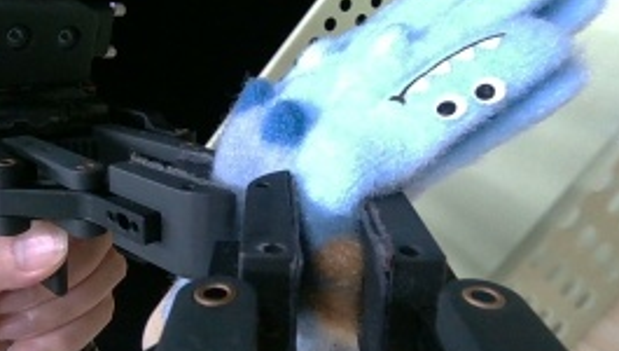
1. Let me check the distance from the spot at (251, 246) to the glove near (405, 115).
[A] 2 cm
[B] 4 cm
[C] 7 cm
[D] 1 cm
[B] 4 cm
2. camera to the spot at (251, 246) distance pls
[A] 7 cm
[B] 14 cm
[A] 7 cm
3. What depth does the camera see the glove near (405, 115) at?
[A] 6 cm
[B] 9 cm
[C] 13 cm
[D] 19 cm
[B] 9 cm
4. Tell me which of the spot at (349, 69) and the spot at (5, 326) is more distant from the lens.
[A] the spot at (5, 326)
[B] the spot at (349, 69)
[A] the spot at (5, 326)
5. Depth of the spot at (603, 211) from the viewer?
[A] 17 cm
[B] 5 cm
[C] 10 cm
[A] 17 cm
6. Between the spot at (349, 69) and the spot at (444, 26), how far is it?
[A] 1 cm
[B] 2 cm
[B] 2 cm
